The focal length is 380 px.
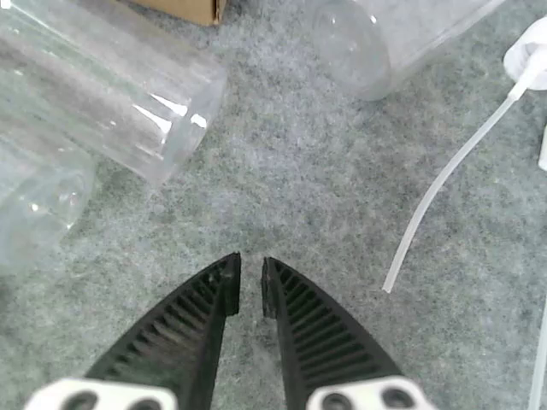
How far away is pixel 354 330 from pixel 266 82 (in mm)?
99

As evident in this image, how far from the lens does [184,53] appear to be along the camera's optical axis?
0.15 metres

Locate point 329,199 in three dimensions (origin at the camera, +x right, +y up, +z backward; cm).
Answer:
(1.9, 0.3, -14.8)

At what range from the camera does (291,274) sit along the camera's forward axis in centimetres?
12.2

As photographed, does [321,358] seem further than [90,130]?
No

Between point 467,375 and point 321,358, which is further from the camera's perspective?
point 467,375

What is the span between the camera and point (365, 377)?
0.08 metres

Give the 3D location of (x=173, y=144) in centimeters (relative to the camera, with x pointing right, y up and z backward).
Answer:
(-4.0, 2.3, -14.3)

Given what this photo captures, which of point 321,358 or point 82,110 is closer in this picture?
point 321,358

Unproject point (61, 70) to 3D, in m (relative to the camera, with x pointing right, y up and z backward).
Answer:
(-0.079, 0.049, -0.140)

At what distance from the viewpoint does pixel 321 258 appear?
0.476 ft

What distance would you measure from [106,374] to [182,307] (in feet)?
0.09

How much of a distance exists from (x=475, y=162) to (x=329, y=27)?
0.08 m

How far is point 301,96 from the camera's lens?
15.1cm

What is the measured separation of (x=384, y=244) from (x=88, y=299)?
4.28 inches

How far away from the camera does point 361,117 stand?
15.3cm

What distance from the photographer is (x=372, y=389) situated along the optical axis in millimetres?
74

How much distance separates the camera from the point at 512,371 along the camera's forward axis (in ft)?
0.49

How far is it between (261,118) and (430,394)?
122mm

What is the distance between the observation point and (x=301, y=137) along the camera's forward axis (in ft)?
0.49

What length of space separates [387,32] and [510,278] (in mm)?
111
